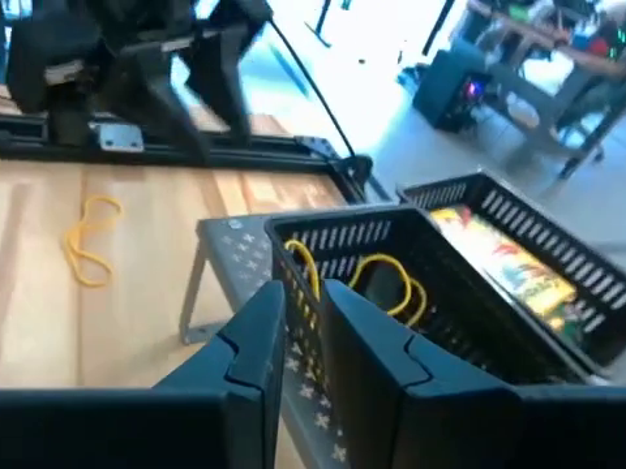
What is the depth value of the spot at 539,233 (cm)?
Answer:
33.4 cm.
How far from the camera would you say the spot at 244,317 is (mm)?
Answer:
81 mm.
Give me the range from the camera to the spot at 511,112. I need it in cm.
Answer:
322.1 cm.
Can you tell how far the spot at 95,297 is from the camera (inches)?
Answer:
14.4 in.
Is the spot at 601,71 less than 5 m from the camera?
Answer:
Yep.
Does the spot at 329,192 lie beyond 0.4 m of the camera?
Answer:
Yep.
